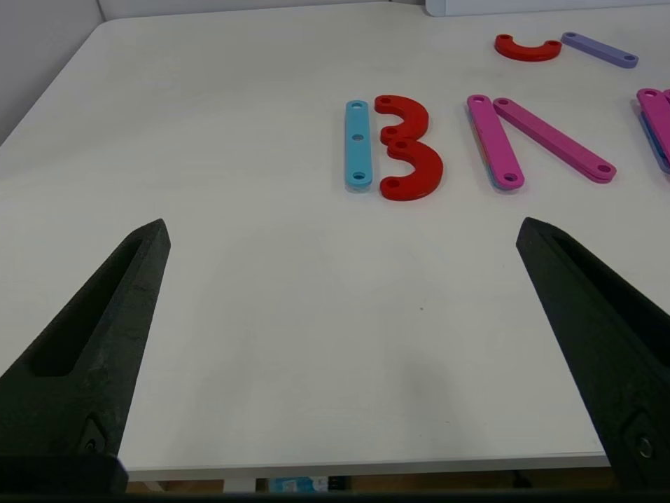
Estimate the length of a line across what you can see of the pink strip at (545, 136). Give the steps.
Physical size ~ 11.6 cm
Endpoints: (493, 103), (612, 179)
Apparent size = sqrt((612 - 493)**2 + (179 - 103)**2) = 141 px
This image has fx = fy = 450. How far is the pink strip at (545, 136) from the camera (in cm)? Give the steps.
Distance from the camera = focal length * physical size / apparent size = 450 * 11.6 / 141 = 37.0 cm
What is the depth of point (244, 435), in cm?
22.1
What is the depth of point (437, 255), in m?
0.292
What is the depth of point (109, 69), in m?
0.514
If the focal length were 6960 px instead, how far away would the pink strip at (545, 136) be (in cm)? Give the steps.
Distance from the camera = focal length * physical size / apparent size = 6960 * 11.6 / 141 = 572.6 cm
